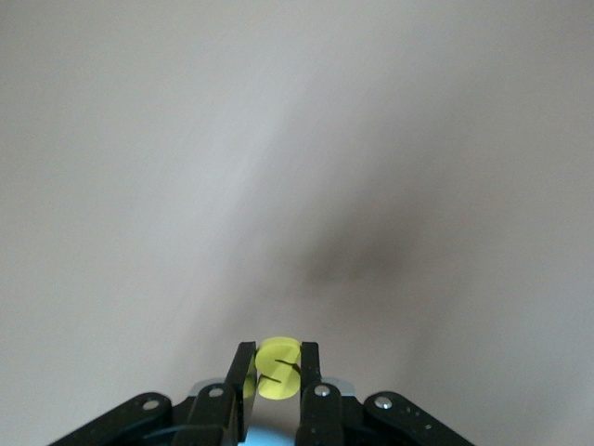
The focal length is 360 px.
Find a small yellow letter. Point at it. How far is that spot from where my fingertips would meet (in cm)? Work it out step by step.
Where the fingertips would meet: at (277, 363), depth ≈ 16.4 cm
Small yellow letter: at (276, 369), depth ≈ 14.2 cm
Ahead = object depth − fingertip depth = 14.2 − 16.4 = -2.2 cm
Right of the fingertips ≈ 0.1 cm
Down from the fingertips ≈ -0.6 cm
Total distance = √(ahead² + right² + down²) = √((-2.2)² + 0.1² + (-0.6)²) = 2.3 cm
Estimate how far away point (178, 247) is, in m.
0.249
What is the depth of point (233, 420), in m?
0.112
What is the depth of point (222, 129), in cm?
24.0
